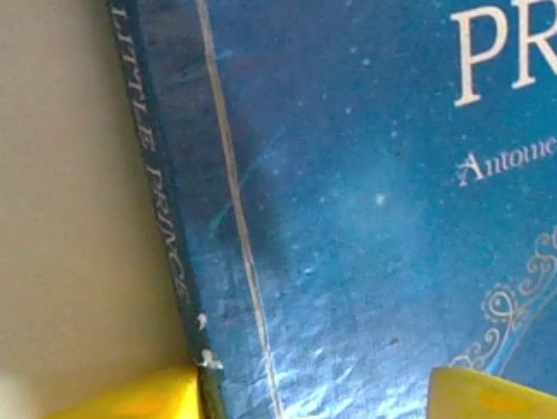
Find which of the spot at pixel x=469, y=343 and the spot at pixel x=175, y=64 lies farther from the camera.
the spot at pixel x=469, y=343

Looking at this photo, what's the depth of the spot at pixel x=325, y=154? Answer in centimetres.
approximately 8.2 cm

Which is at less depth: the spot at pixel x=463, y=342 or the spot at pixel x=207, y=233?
the spot at pixel x=207, y=233

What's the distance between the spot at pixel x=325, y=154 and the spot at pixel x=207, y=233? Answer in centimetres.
approximately 1.7 cm

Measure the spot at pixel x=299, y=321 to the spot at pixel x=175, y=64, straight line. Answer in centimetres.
approximately 3.7 cm

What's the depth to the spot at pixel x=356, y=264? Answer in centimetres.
approximately 8.9 cm

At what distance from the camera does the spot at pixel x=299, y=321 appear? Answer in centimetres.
approximately 8.9 cm

